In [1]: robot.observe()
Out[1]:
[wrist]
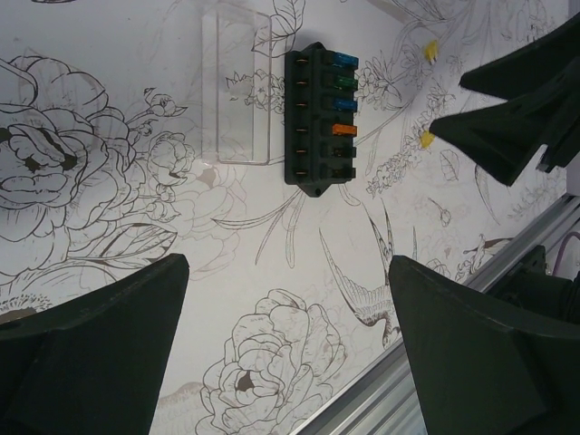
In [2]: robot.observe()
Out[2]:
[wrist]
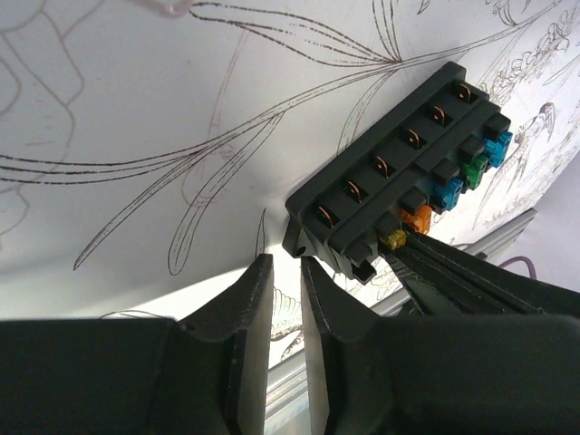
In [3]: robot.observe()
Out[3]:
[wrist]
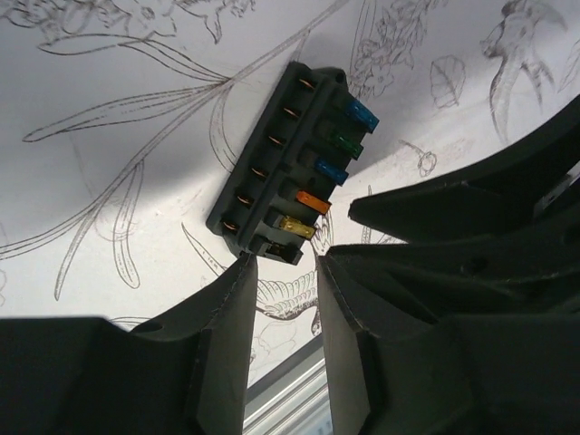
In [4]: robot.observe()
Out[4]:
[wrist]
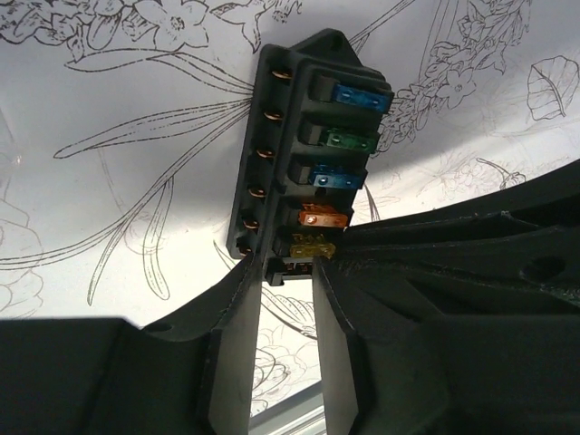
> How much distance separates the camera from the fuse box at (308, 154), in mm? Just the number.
131
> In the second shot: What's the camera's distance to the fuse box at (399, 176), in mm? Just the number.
138
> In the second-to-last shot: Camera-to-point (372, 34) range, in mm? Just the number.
191
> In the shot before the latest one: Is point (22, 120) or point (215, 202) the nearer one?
point (22, 120)
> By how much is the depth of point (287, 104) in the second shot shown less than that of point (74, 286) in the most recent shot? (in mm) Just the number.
49
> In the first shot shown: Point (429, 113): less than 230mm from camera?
no
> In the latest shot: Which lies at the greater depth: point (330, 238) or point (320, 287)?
point (330, 238)
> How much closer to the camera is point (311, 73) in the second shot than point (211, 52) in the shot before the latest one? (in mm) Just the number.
44
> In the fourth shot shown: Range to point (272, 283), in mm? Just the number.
156
